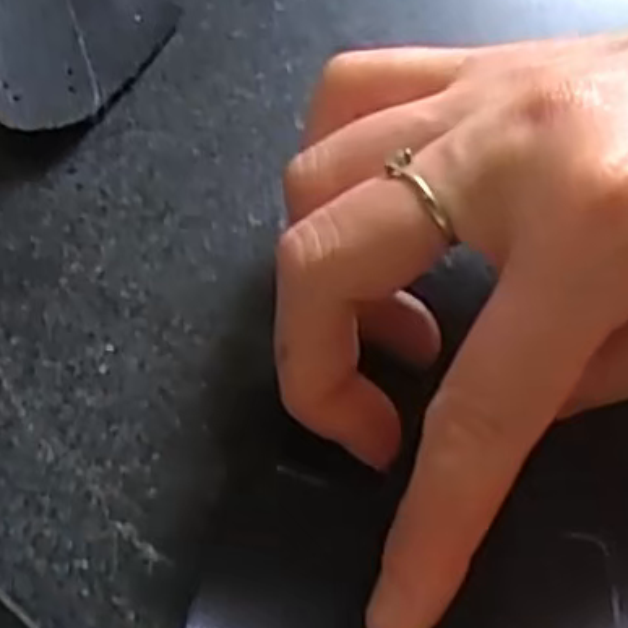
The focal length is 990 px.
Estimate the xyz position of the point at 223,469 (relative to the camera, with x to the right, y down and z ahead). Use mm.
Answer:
(-19, 33, 210)

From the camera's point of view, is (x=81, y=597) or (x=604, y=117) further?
(x=81, y=597)

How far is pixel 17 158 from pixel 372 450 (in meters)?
0.114

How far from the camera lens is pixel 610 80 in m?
0.182

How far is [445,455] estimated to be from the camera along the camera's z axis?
17.7 cm

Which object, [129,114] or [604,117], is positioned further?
[129,114]

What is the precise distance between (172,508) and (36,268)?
0.215 feet

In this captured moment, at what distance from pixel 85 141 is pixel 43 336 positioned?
0.053 meters

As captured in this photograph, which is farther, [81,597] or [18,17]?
[18,17]

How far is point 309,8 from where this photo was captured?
26.6cm

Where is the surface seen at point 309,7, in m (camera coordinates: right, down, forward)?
(-0.001, -0.082, 0.266)

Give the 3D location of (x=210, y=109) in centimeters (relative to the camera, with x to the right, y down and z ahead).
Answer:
(-2.6, -5.2, 25.0)

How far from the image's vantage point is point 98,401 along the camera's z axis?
0.214 meters

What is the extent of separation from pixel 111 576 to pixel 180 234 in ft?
0.265

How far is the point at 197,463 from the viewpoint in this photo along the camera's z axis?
0.211 m

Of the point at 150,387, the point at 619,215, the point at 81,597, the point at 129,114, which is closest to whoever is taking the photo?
the point at 619,215

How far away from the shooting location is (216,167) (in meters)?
0.242

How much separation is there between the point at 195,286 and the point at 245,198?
2.6 cm

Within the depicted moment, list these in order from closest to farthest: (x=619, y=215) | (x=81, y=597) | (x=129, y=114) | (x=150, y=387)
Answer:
(x=619, y=215) → (x=81, y=597) → (x=150, y=387) → (x=129, y=114)

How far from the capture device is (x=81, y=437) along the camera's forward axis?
211mm

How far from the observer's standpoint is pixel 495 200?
176 millimetres

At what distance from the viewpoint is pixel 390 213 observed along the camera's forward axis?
0.590 ft

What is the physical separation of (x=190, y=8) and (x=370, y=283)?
0.116 metres
